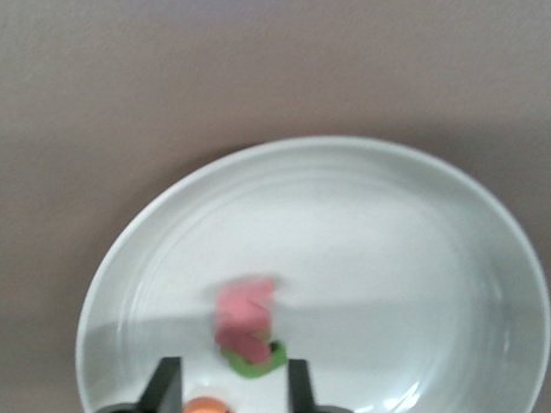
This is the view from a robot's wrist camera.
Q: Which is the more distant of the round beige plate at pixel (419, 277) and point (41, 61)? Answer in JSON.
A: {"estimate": "round beige plate at pixel (419, 277)"}
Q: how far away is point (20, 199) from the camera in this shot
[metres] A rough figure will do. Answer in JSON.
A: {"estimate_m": 0.19}
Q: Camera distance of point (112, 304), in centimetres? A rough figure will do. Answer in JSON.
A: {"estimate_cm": 19}
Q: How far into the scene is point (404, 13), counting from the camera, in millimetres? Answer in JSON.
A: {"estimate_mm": 179}
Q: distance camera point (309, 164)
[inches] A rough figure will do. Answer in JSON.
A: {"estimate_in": 7}
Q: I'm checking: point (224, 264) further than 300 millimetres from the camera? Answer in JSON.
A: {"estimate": false}
